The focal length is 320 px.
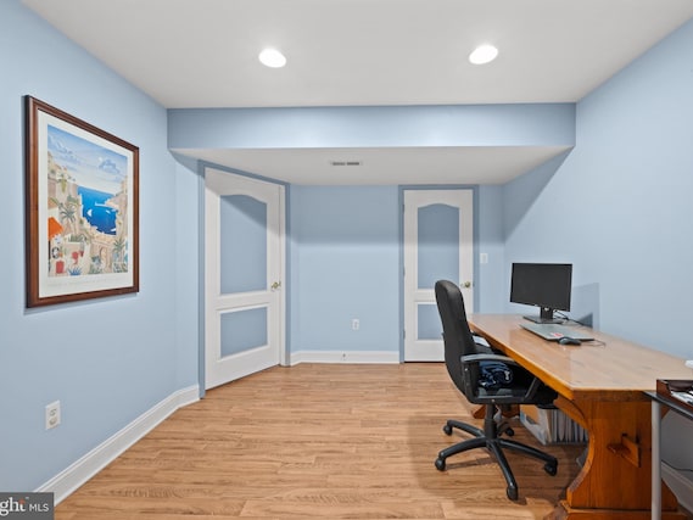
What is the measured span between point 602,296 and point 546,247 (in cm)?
75

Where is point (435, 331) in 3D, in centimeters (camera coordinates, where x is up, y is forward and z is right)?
(-85, 378, 106)

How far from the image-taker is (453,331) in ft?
5.70

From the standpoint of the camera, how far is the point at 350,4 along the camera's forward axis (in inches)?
60.2

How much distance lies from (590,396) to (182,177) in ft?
10.1

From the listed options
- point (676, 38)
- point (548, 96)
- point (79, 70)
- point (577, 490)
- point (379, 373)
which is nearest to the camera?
point (577, 490)

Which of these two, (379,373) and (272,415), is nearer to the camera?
(272,415)

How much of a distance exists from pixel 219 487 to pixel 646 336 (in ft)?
8.31

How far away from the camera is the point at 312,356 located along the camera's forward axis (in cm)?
384

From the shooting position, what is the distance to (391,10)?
5.10ft

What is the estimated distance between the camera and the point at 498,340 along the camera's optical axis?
1.90 metres

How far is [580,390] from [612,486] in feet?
1.87

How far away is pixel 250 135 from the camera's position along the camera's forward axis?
2.60 meters

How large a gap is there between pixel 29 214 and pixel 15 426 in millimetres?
967

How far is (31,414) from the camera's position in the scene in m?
1.59

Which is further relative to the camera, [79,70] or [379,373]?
[379,373]

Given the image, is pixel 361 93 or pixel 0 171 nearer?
pixel 0 171

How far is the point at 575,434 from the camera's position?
6.88ft

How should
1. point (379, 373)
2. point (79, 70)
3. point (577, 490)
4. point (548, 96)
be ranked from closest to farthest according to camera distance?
1. point (577, 490)
2. point (79, 70)
3. point (548, 96)
4. point (379, 373)

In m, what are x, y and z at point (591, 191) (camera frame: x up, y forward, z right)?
(0.48, 2.22, 1.74)

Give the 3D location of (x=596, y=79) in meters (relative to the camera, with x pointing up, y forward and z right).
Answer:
(1.20, 2.08, 1.67)

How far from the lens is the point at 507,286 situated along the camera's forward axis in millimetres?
3626

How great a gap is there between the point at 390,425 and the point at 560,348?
1.30 metres
